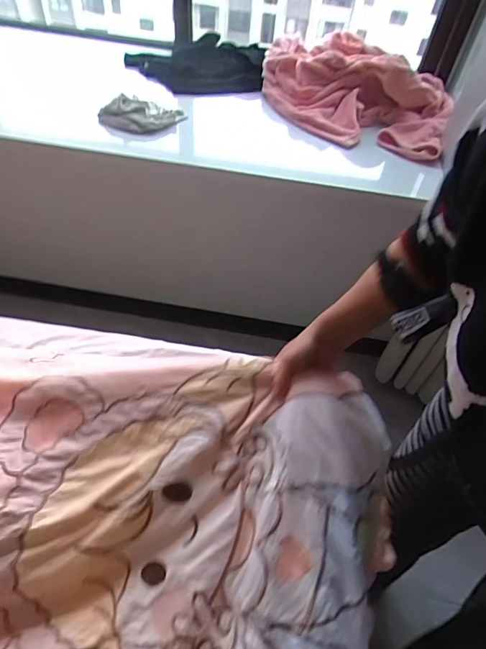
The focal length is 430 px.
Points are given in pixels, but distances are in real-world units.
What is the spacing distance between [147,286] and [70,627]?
104.2cm

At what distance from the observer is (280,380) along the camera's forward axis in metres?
0.53

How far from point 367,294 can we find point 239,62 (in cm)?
101.3

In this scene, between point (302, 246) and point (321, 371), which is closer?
point (321, 371)

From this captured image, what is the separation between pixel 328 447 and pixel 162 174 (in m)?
0.77

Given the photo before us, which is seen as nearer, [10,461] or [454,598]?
[10,461]

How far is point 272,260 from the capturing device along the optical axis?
4.169ft

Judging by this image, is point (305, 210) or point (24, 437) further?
point (305, 210)

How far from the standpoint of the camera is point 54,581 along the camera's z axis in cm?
47.1

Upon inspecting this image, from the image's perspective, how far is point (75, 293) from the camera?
146.8 cm

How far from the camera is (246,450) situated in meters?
0.51

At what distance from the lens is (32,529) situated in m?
0.47

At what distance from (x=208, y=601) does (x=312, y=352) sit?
296mm

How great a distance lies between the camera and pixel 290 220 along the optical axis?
1183mm

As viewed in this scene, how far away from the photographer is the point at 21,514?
48.4cm

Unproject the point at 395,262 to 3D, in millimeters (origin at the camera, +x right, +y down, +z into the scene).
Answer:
(168, -69, 469)

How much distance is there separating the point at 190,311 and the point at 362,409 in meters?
0.99

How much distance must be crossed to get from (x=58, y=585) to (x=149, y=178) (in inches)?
33.09

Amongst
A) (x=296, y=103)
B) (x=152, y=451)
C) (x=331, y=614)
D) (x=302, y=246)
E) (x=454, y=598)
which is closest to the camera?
(x=331, y=614)

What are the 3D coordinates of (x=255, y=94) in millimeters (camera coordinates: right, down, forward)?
(38, -686, 1272)

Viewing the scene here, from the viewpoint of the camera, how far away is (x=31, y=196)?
1.17 metres

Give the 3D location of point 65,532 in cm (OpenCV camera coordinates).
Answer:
(-19.9, 23.3, 47.8)

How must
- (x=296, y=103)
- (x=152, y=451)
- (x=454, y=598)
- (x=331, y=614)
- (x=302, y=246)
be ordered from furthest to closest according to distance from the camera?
(x=302, y=246) → (x=296, y=103) → (x=454, y=598) → (x=152, y=451) → (x=331, y=614)
